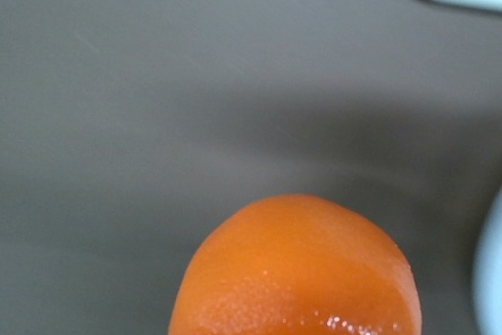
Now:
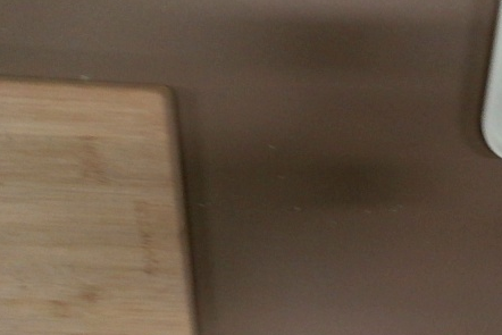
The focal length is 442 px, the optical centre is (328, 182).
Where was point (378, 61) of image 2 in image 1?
out of view
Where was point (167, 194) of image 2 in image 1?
out of view
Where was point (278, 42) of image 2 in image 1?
out of view
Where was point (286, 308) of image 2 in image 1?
[78, 230]
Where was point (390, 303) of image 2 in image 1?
hidden
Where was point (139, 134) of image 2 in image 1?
out of view
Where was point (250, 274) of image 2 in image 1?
[20, 162]
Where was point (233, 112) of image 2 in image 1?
out of view
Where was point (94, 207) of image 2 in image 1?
out of view
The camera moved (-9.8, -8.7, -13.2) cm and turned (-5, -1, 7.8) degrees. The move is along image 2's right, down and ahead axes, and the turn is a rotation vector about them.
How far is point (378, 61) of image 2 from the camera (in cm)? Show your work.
Match in image 1: out of view, so can't triangulate
Estimated depth ≈ 29.4 cm
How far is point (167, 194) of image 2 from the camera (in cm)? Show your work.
Match in image 1: out of view, so can't triangulate
Estimated depth ≈ 32.1 cm
